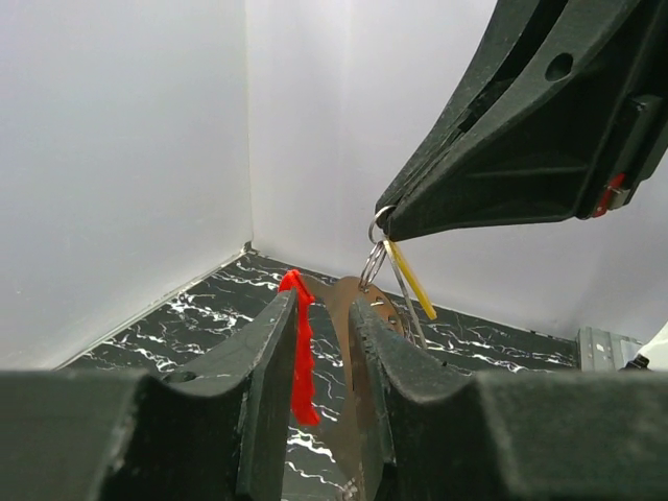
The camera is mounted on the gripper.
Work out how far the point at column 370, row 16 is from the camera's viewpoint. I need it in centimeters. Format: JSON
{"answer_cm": 71.5}
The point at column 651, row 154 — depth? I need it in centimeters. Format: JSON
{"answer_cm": 15.0}
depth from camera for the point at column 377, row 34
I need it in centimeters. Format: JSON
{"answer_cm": 72.1}
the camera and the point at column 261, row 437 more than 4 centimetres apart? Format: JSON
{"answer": true}
